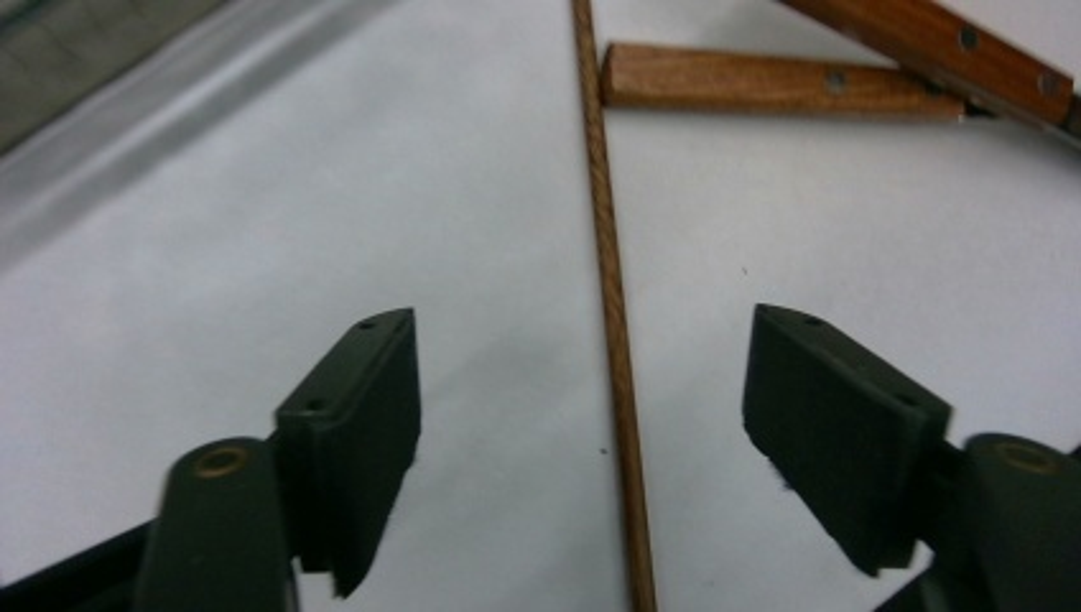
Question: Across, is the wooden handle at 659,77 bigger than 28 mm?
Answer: No

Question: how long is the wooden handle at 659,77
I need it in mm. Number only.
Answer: 91

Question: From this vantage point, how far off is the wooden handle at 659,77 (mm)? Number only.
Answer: 145

